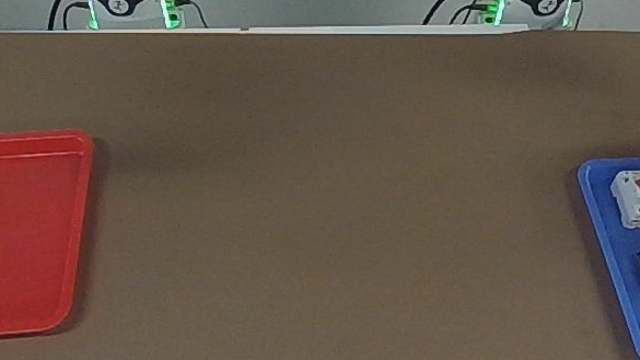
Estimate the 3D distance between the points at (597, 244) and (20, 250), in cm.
83.7
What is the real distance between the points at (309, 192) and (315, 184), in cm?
1.7
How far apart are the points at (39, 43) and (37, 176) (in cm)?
30.1
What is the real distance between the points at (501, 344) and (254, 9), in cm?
139.1
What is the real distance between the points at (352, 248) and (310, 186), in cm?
12.7
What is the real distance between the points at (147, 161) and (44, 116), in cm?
20.3
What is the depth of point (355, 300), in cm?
93.8
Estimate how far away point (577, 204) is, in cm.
103.2
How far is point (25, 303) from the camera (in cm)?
92.2
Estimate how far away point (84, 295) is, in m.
0.931
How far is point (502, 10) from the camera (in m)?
1.366
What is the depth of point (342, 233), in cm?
100.1
